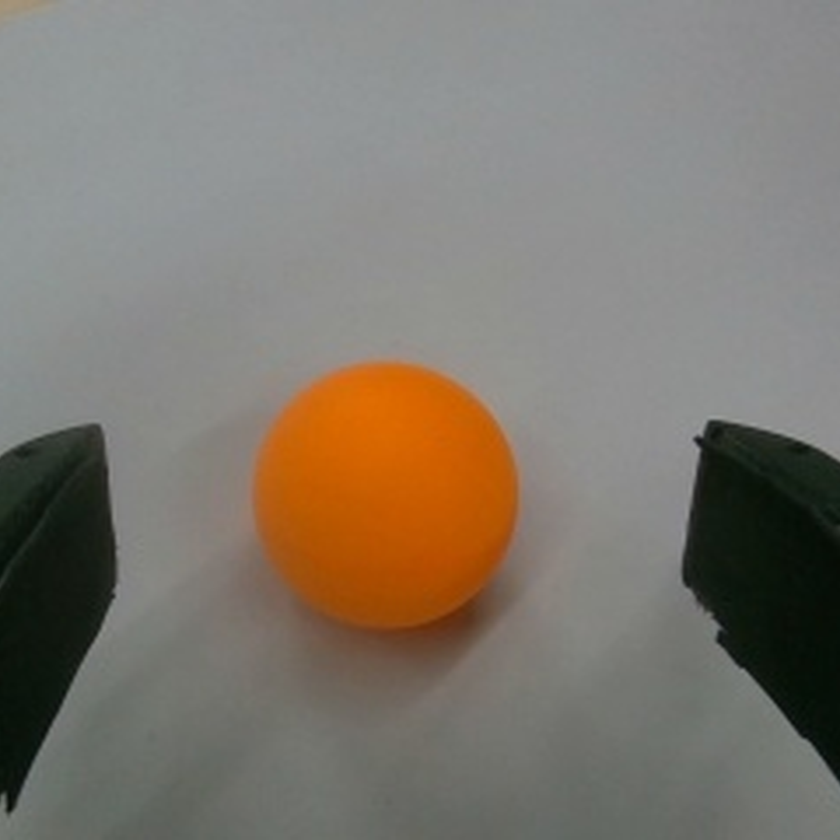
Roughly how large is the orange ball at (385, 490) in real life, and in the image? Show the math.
Real size ~ 3.9 cm
Edge pixels: (385, 362), (385, 631)
Size in the image = 631 - 362 = 269 px
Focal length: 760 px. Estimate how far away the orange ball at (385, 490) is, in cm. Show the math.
Distance = focal length * real size / size in the image = 760 * 3.9 / 269 = 11.0 cm
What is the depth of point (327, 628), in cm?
12.4
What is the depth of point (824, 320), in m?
0.170
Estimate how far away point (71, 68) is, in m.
0.208
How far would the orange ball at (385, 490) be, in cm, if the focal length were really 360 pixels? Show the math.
Distance = focal length * real size / size in the image = 360 * 3.9 / 269 = 5.2 cm
